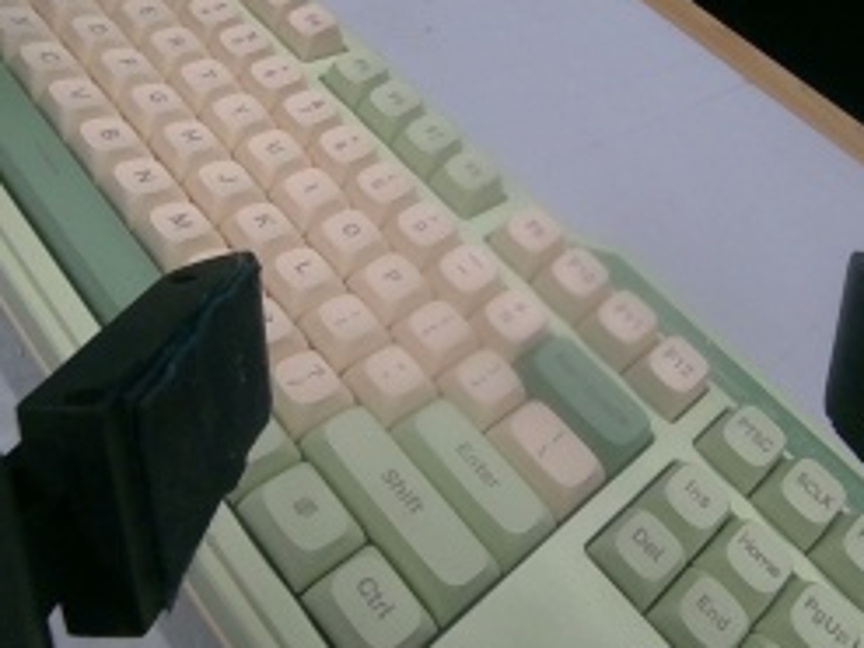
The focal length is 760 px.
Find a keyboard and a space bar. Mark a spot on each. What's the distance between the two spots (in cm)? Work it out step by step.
Keyboard: pixel (536, 509), depth ≈ 17.2 cm
Space bar: pixel (99, 257), depth ≈ 18.3 cm
Offset in the image plane ≈ 11.9 cm
Depth offset = 18.3 - 17.2 = 1.1 cm
Total distance = sqrt(offset in the image plane^2 + depth offset^2) = sqrt(11.9^2 + 1.1^2) = 12.0 cm
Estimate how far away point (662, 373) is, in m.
0.204
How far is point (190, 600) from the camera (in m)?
0.164
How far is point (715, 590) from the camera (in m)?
0.170
